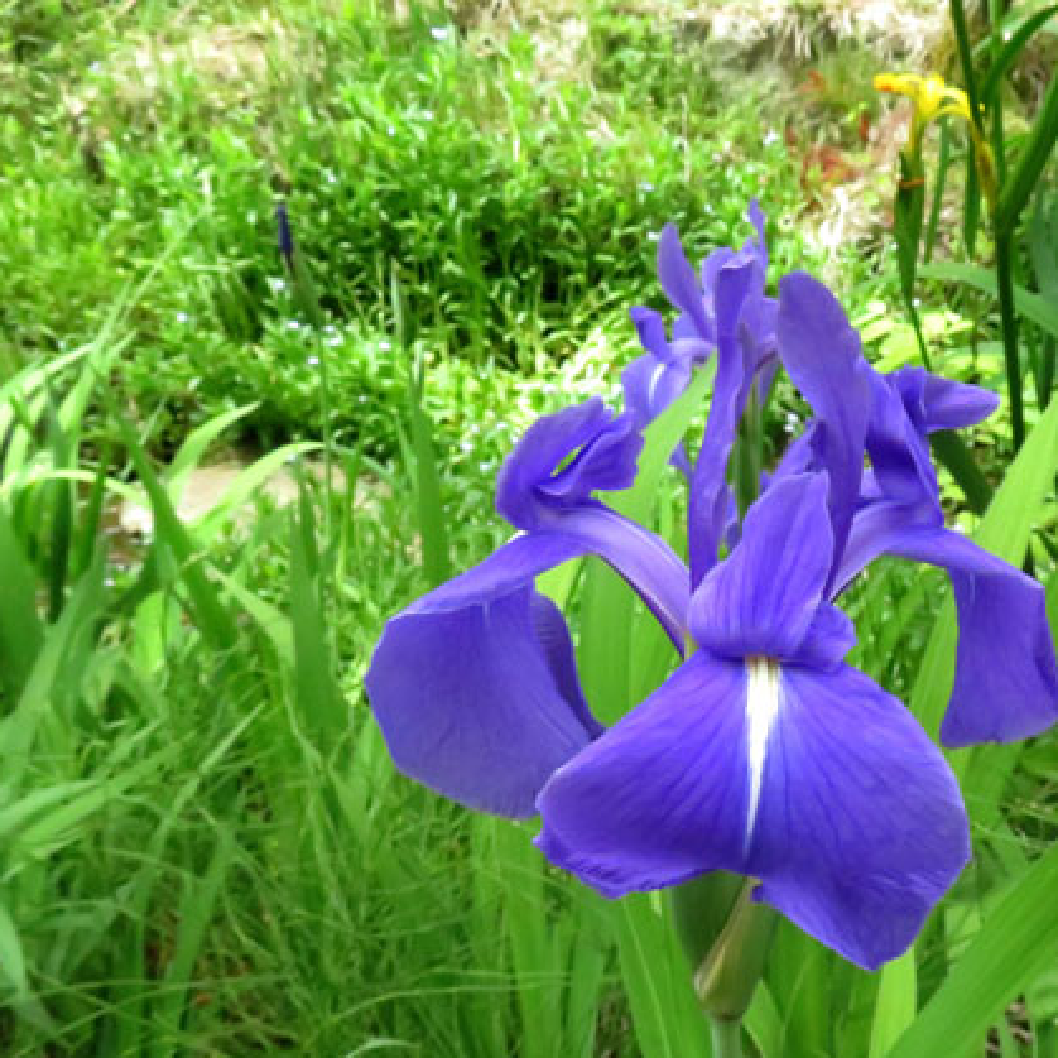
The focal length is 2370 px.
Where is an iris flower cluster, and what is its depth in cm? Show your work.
Pixel: (731, 627)
Endpoints: (685, 879), (756, 213)
Span in pixels = √((756 - 685)² + (879 - 213)²) = 670 px
True span ≈ 13.0 cm
Depth = focal length × true span / span in pixels = 2370 × 13.0 / 670 = 46.0 cm
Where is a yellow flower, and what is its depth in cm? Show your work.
Pixel: (938, 107)
Endpoints: (897, 74), (998, 195)
Span in pixels = √((998 - 897)² + (195 - 74)²) = 158 px
True span ≈ 5.7 cm
Depth = focal length × true span / span in pixels = 2370 × 5.7 / 158 = 85.5 cm
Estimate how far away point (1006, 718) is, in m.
0.513
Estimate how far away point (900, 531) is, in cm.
48.7
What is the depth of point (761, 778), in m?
0.422
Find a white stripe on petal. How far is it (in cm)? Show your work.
Pixel: (758, 728)
Endpoints: (746, 849), (766, 657)
Span in pixels = √((766 - 746)² + (849 - 657)²) = 193 px
True span ≈ 3.5 cm
Depth = focal length × true span / span in pixels = 2370 × 3.5 / 193 = 43.0 cm
